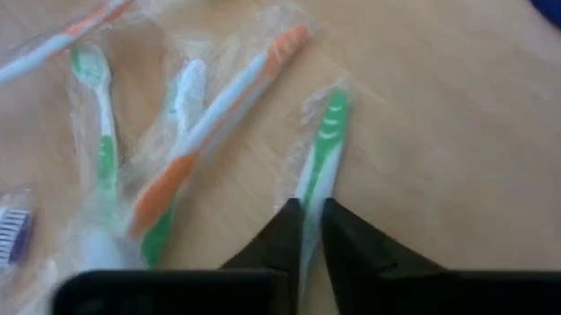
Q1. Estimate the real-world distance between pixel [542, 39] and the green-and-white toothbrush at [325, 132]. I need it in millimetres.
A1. About 80 millimetres

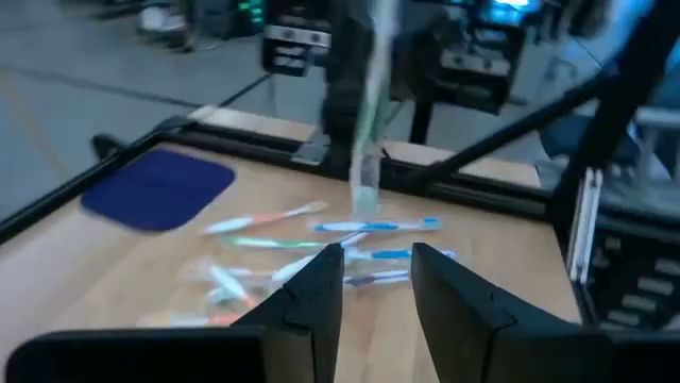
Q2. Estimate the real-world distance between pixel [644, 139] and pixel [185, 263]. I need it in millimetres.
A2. About 1953 millimetres

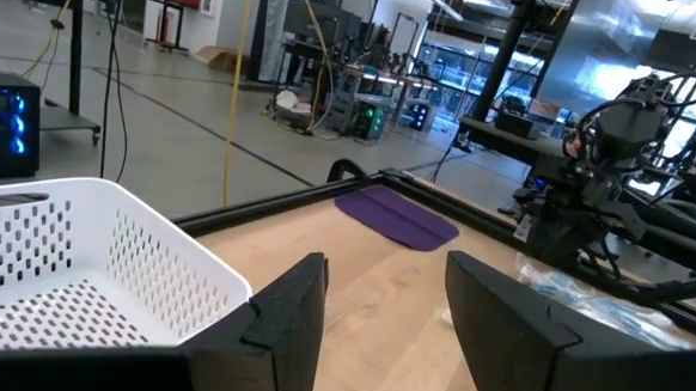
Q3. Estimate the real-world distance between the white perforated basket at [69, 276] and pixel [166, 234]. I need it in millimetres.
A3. About 112 millimetres

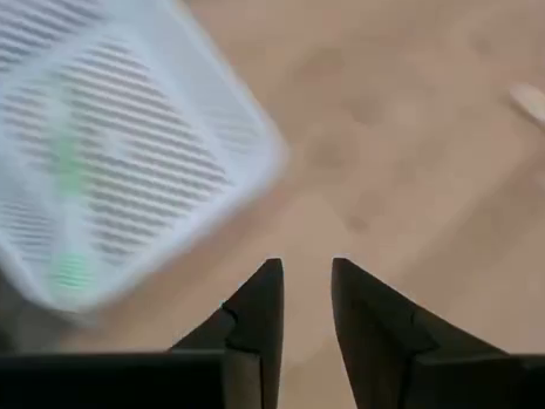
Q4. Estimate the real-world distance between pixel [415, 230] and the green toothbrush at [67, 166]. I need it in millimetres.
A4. About 269 millimetres

